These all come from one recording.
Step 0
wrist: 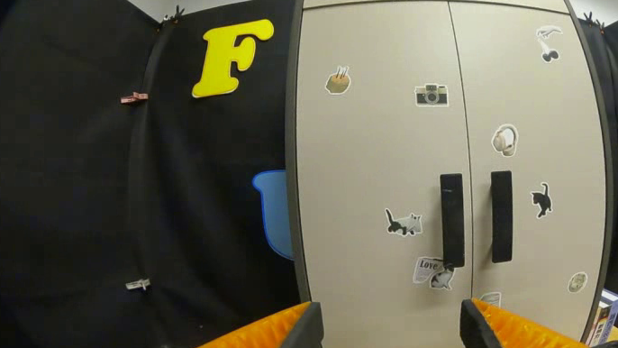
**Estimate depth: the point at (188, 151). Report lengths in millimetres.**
923

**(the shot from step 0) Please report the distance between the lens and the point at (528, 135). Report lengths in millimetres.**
331

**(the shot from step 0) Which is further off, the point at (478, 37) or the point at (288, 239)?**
point at (288, 239)

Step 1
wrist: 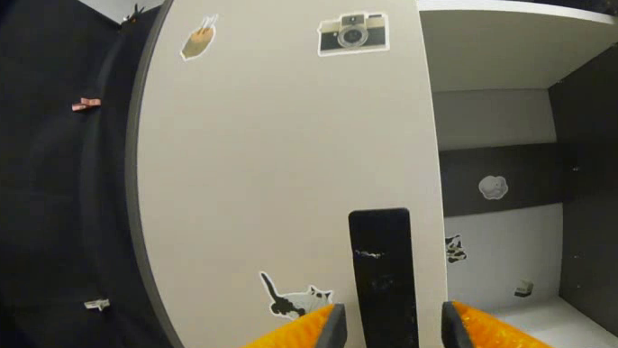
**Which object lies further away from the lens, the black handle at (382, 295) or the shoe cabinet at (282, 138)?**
shoe cabinet

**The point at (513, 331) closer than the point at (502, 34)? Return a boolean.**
True

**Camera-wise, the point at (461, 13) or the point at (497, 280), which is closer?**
point at (461, 13)

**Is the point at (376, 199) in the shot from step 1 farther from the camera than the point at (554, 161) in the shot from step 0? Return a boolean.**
False

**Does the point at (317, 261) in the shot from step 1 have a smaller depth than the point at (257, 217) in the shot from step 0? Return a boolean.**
True

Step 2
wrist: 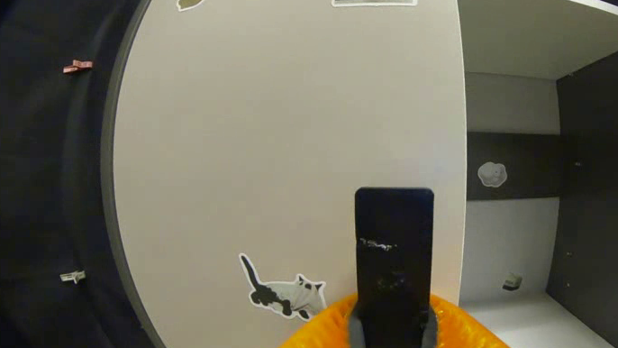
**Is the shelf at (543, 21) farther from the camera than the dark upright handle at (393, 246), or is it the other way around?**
shelf

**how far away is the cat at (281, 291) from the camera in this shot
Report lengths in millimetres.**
163

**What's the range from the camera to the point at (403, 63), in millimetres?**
136

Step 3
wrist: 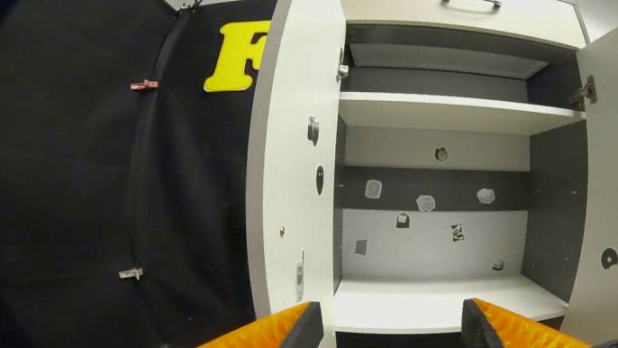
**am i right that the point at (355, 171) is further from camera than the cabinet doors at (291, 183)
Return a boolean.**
True

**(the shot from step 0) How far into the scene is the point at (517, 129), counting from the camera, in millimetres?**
337

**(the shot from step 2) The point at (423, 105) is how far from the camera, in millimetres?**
135

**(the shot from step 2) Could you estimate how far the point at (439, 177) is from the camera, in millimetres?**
134

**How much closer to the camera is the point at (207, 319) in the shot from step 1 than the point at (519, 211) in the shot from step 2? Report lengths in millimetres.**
166

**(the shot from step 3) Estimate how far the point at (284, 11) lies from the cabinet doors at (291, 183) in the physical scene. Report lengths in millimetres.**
174

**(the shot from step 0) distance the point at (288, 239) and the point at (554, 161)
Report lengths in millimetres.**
724

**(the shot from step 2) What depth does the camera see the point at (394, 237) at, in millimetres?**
104

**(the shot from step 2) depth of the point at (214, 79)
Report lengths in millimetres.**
169

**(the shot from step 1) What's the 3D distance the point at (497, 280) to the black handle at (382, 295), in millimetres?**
415

